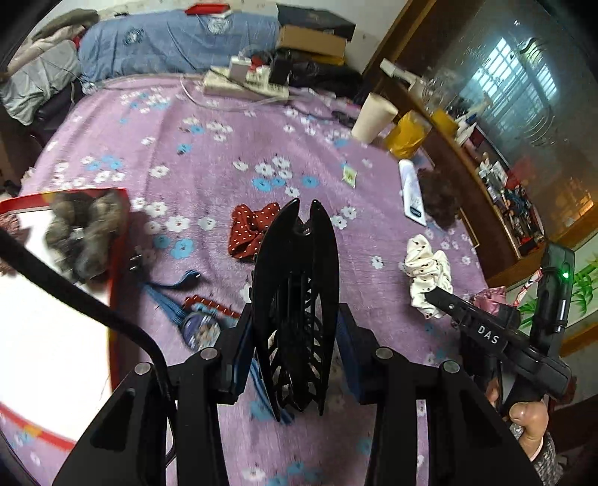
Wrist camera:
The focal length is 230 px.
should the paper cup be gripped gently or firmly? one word Gently
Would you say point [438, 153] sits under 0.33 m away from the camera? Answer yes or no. No.
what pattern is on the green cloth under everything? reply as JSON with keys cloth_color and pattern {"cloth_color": "purple, not green", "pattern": "white and blue flowers"}
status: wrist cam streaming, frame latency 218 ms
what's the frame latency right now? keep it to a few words 218 ms
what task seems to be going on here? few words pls Probably sorting hair accessories
